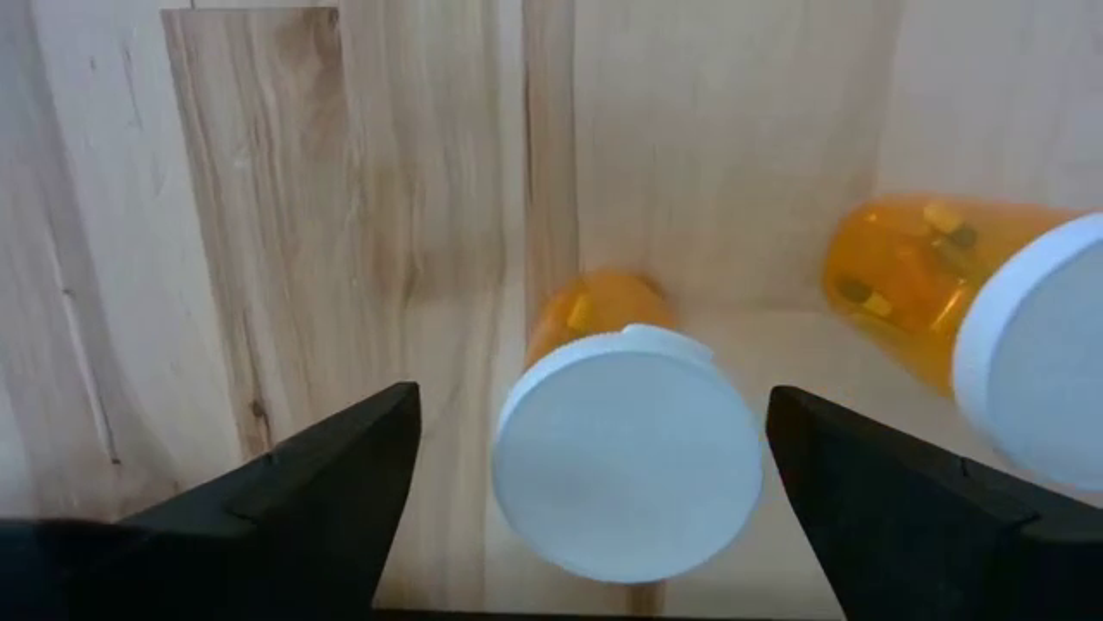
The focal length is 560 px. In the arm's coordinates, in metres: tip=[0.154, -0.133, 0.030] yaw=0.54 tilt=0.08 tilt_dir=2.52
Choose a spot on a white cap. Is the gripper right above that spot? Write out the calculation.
White cap: at (629, 440)
Where the gripper would land: (606, 412)
Error right in the picture ≈ 0.002 m
Error up in the picture ≈ 0.007 m (measured parallel to the ground, though from here the point appears below the landing spot)
Picture right, in the arm's axes = (cos(yaw), sin(yaw)) = (cos(0.54), sin(0.54)) = (0.858, 0.514)
Picture up, in the arm's axes = (-sin(yaw), cos(yaw)) = (-0.514, 0.858)
Move = error right × picture right + error up × picture up = 0.002 × (0.858, 0.514) + 0.007 × (-0.514, 0.858) = (-0.002, 0.007) m
Goal = tip + move = (0.154, -0.133) + (-0.002, 0.007) = (0.152, -0.126) m
Distance to move = √((-0.002)² + 0.007²) = 0.007 m
Lined up (within 0.02 m)? 0.007 < 0.02, so yes
